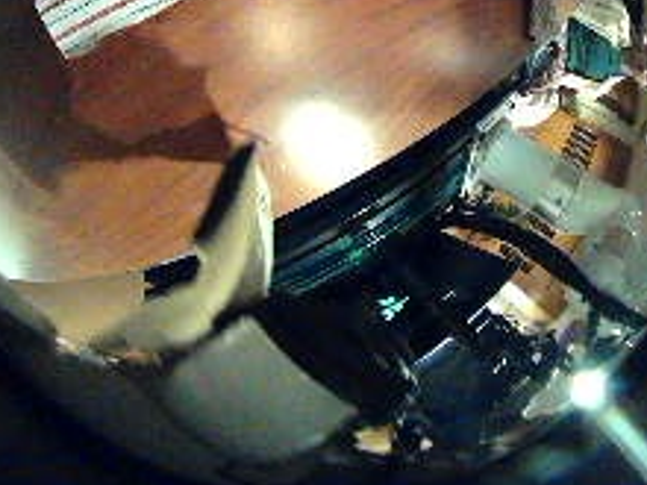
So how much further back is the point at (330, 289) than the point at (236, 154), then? 32.9 centimeters
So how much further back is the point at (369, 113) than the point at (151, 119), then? 2.8 centimeters
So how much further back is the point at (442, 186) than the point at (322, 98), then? 25.0 centimeters
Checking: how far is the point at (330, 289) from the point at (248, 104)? 36.0 centimeters
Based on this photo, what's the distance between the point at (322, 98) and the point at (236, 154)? 3.2 centimeters
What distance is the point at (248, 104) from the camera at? 5.1 centimeters
